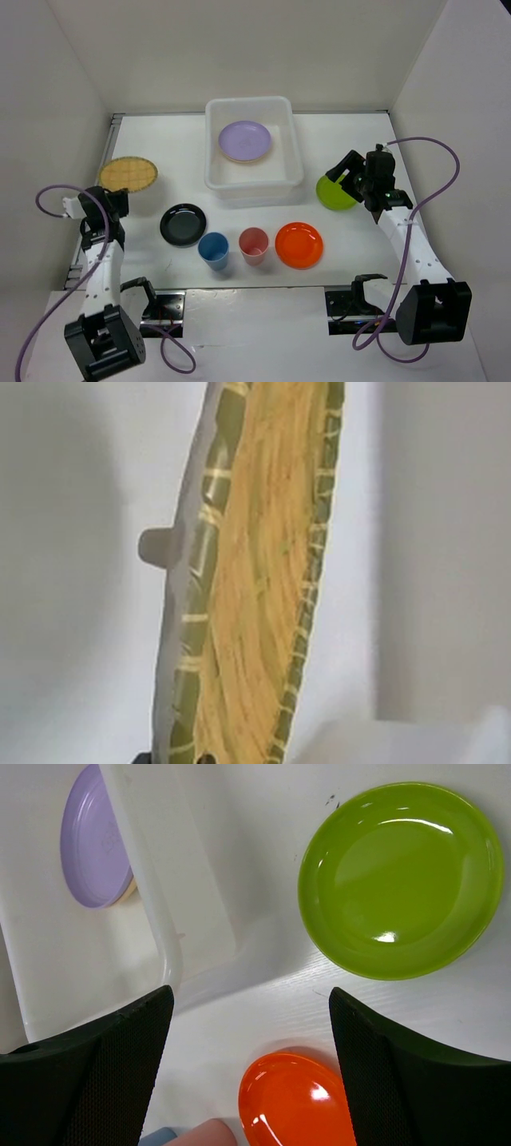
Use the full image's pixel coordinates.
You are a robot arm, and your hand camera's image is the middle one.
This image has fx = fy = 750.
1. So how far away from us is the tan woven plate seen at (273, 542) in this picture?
8.3 in
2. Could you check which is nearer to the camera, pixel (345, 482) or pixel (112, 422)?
pixel (112, 422)
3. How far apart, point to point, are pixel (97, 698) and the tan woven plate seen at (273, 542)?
6.5 in
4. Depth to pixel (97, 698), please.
13.4 in
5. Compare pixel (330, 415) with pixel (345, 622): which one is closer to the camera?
pixel (330, 415)
